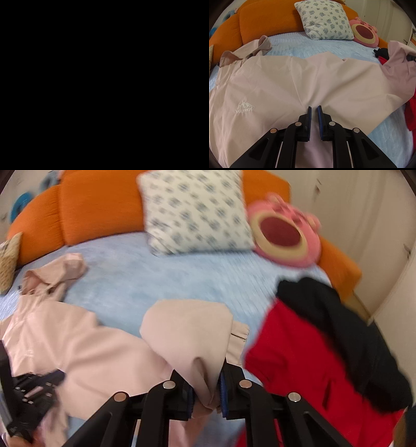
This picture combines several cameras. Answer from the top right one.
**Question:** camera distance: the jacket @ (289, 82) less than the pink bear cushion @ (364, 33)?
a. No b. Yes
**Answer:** b. Yes

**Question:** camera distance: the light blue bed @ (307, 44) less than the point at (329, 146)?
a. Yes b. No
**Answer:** b. No

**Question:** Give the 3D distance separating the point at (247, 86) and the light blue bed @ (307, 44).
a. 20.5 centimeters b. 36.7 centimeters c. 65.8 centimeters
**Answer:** b. 36.7 centimeters

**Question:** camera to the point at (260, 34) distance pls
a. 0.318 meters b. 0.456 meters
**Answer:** b. 0.456 meters

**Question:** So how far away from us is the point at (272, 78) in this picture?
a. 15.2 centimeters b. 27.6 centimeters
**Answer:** a. 15.2 centimeters

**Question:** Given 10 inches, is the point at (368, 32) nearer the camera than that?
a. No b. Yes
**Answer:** a. No

